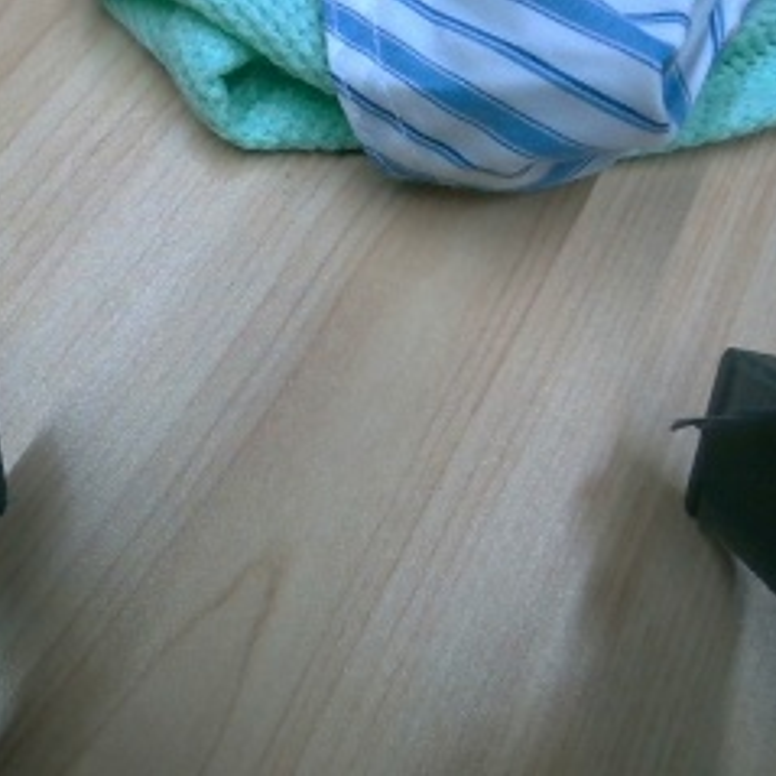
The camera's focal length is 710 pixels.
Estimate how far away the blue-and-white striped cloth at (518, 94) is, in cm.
9.6
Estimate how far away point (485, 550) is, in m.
0.09
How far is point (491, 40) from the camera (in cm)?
9.3
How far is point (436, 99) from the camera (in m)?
0.10
